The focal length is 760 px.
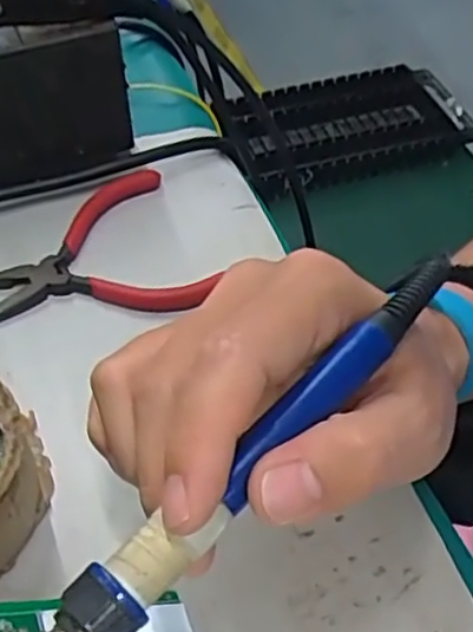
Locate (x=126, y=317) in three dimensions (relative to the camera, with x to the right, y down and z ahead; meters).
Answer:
(-0.052, 0.001, 0.360)

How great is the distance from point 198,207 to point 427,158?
539mm

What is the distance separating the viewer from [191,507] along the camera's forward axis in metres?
0.17

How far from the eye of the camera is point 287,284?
0.21 m

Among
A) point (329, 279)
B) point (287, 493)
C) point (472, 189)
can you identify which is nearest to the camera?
point (287, 493)

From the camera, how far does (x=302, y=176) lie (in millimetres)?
828

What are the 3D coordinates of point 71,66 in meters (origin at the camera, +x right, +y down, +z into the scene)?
(-0.078, -0.116, 0.374)

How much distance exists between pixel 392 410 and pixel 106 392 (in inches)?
3.21

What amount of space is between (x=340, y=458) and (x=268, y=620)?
10.9 centimetres

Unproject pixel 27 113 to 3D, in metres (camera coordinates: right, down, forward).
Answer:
(-0.103, -0.097, 0.385)

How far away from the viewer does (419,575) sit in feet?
0.92

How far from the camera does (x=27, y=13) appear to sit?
35.0cm

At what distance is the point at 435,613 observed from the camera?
0.27 meters

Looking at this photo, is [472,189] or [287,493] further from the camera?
[472,189]

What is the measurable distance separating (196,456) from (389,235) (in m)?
0.66

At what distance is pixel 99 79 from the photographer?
1.258 feet

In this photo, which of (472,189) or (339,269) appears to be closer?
(339,269)

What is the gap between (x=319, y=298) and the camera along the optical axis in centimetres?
21.0

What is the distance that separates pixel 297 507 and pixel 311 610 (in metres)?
0.10

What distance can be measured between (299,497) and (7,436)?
0.392ft

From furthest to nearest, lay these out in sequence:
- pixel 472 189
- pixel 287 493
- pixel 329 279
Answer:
pixel 472 189 > pixel 329 279 > pixel 287 493

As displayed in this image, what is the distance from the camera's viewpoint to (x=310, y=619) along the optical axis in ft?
0.88
